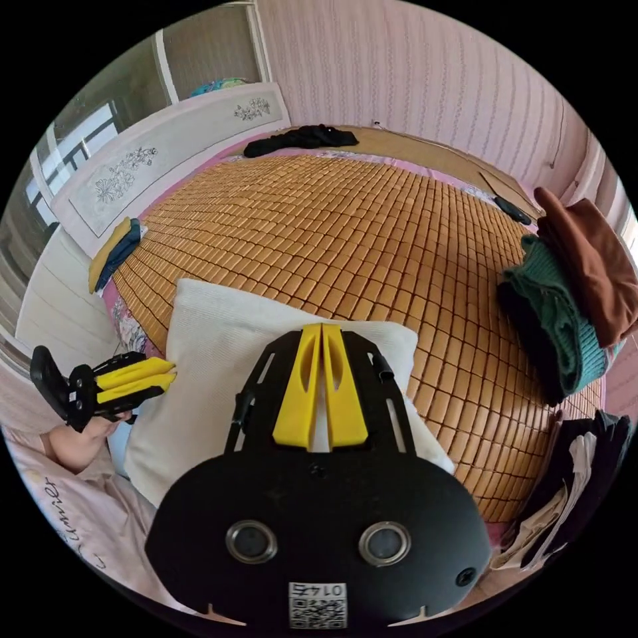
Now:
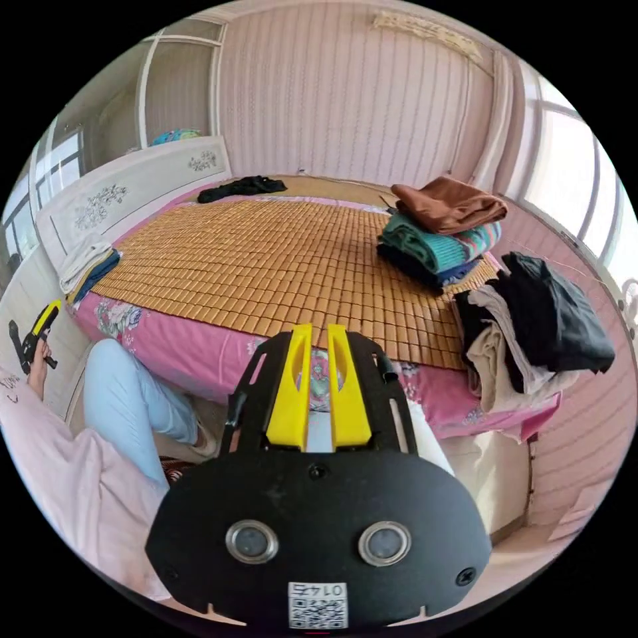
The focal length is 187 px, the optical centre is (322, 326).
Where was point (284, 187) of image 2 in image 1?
[355, 141]
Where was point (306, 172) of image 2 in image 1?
[382, 125]
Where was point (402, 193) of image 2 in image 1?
[555, 212]
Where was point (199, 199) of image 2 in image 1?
[246, 153]
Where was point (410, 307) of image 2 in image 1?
[512, 420]
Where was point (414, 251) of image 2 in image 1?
[556, 337]
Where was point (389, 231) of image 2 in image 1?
[528, 277]
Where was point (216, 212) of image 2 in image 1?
[261, 172]
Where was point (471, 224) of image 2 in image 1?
out of view
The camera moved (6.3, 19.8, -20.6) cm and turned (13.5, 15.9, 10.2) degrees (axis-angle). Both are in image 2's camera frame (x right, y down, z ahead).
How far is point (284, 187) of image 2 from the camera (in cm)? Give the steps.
Match in image 1: (355, 141)
Lens distortion: too large to triangulate
Depth ≈ 110.9 cm
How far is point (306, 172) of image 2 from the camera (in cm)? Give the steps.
Match in image 1: (382, 125)
Lens distortion: too large to triangulate
Depth ≈ 158.1 cm
